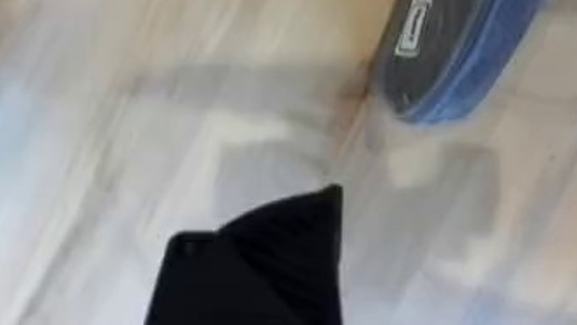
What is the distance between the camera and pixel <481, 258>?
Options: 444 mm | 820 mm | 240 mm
444 mm
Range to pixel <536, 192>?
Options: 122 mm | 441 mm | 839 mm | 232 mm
441 mm
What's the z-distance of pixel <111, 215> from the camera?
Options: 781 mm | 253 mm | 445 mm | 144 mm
445 mm
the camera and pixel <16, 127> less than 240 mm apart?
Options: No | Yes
No
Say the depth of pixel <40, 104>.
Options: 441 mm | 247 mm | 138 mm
441 mm
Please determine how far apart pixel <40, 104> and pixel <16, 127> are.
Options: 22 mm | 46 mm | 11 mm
22 mm
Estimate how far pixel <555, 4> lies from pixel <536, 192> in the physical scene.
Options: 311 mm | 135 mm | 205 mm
135 mm
